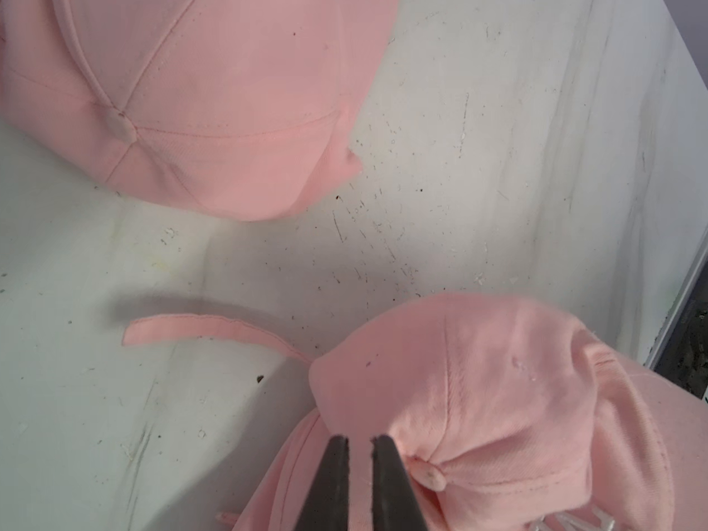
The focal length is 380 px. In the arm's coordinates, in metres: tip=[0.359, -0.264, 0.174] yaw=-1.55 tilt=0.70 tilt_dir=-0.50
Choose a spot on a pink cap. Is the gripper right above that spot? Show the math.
Pink cap: at (176, 44)
Going straight down, the gripper lands at: (273, 360)
Offset right in the image: about -0.056 m
Offset up in the image: about 0.138 m
Image right, in the arm's axes = (cos(yaw), sin(yaw)) = (cos(-1.55), sin(-1.55)) = (0.021, -1.000)
Image up, in the arm's axes = (-sin(yaw), cos(yaw)) = (1.000, 0.021)
Move = offset right * image right + offset up * image up = -0.056 * (0.021, -1.000) + 0.138 * (1.000, 0.021) = (0.137, 0.059) m
New position = tip + move = (0.359, -0.264) + (0.137, 0.059) = (0.496, -0.205) m
Distance to move = sqrt(0.137^2 + 0.059^2) = 0.149 m
Lined up (within 0.02 m)? 0.149 >= 0.02, so no
